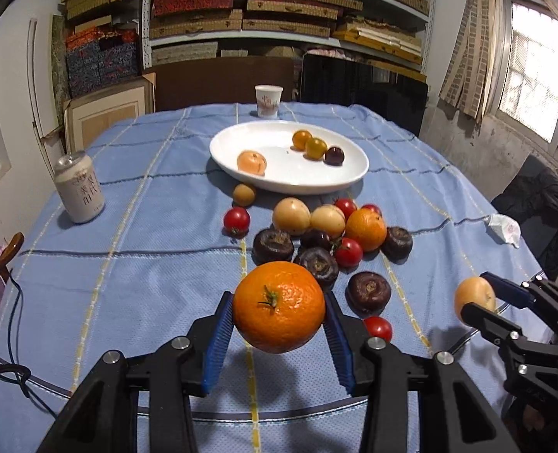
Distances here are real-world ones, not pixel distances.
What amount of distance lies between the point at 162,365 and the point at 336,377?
0.14 meters

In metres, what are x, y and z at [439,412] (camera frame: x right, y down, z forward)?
(0.047, 0.053, 0.041)

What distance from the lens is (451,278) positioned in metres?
0.23

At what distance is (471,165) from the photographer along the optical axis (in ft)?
3.91

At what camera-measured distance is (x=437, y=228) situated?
0.30 m

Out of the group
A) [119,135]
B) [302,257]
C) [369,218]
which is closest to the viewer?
[302,257]

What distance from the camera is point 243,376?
0.484 ft

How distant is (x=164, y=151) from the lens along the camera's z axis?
409 millimetres

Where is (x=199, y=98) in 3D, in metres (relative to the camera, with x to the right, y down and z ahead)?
(-0.458, -0.747, 1.186)

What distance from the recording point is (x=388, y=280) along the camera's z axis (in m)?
0.23

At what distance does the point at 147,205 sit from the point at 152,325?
0.18m

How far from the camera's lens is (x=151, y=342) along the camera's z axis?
157 mm

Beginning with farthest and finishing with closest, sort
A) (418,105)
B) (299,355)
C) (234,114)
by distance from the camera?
(418,105) → (234,114) → (299,355)

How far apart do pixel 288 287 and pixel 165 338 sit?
0.13m

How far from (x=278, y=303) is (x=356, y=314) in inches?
5.11

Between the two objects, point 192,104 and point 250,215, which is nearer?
point 250,215

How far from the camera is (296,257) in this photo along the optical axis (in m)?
0.22

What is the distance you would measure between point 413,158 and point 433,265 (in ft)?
1.13

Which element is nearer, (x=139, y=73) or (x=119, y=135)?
(x=119, y=135)

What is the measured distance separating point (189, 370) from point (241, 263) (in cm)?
16.8

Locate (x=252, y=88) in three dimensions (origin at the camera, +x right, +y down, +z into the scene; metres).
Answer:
(-0.155, -0.817, 1.231)

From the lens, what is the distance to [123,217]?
26.7 cm

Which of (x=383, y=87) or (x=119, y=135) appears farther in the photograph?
(x=383, y=87)
